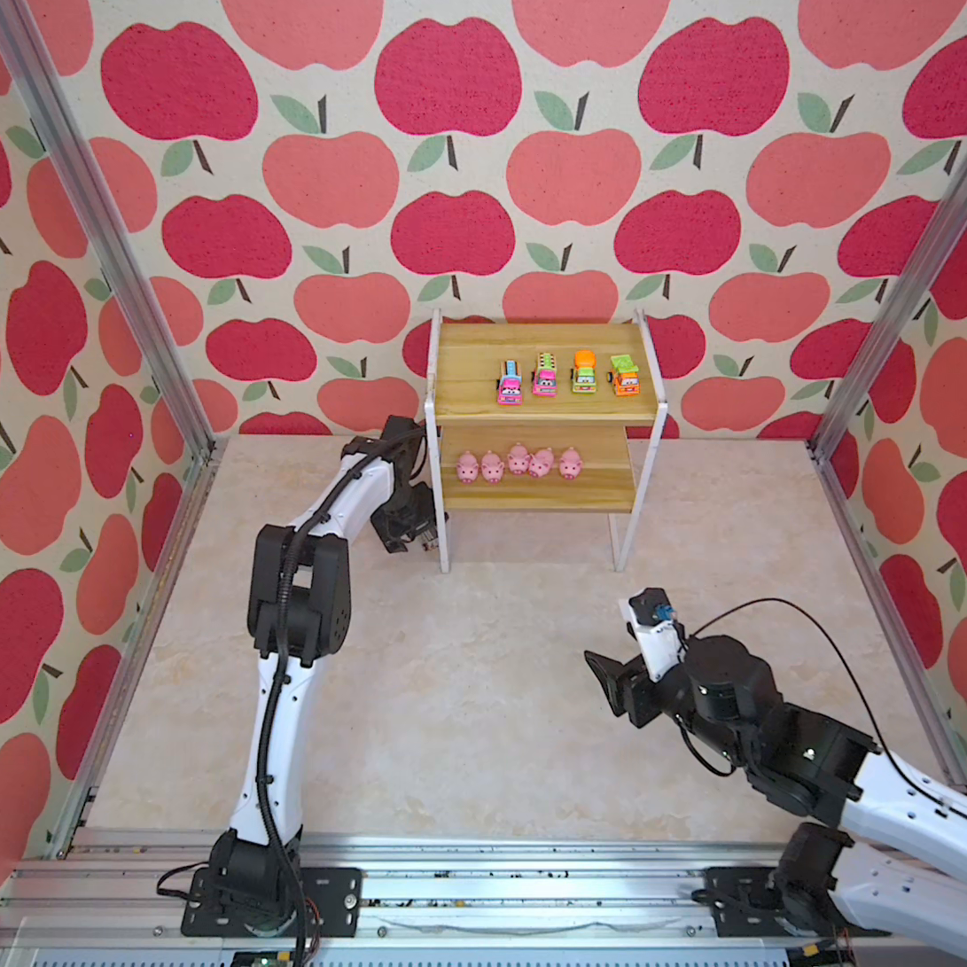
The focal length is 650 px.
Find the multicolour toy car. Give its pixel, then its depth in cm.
(624, 375), 80.8 cm
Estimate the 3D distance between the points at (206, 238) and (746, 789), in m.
1.076
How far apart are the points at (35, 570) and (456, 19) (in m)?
0.852
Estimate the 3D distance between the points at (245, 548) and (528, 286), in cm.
63.2
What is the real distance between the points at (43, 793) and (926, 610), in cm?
125.9
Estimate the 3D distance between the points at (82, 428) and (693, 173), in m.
0.928
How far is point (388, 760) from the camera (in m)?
0.860
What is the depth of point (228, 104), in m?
0.834
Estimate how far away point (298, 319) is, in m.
1.082
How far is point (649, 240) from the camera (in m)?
0.987
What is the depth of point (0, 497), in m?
0.744
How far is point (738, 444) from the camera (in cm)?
122.8
